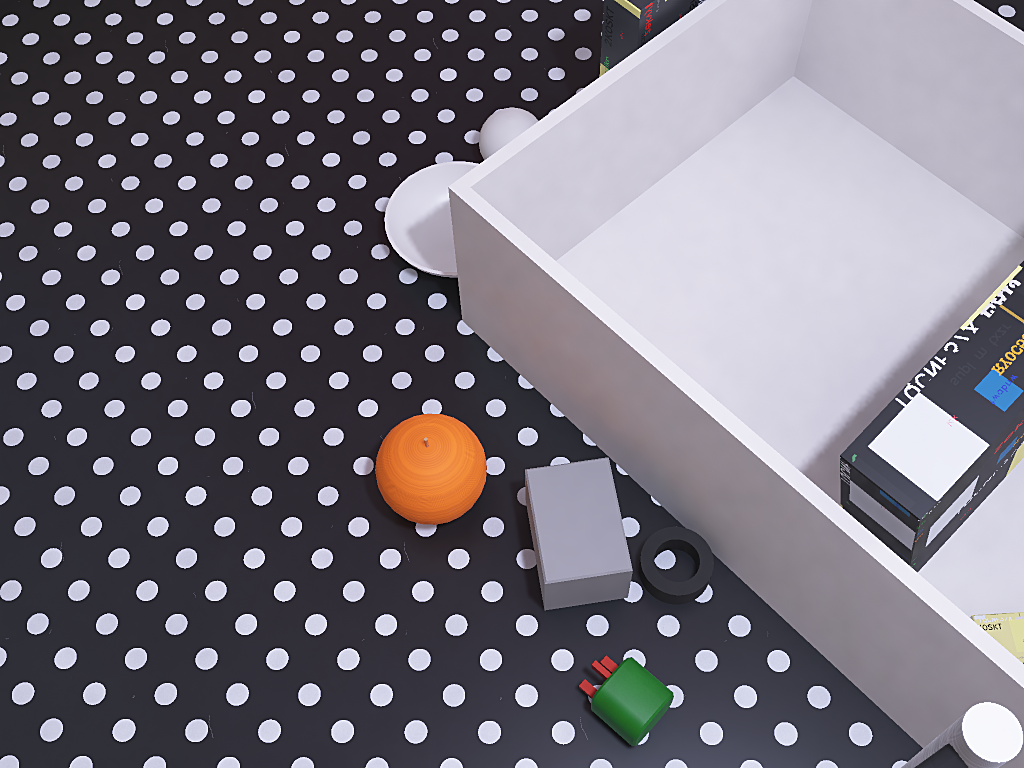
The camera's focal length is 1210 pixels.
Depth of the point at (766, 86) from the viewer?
42.0 inches
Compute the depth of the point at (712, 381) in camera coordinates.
37.0 inches
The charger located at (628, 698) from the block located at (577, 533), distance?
4.5 inches
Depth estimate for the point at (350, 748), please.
31.9 inches
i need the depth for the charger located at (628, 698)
30.9 inches
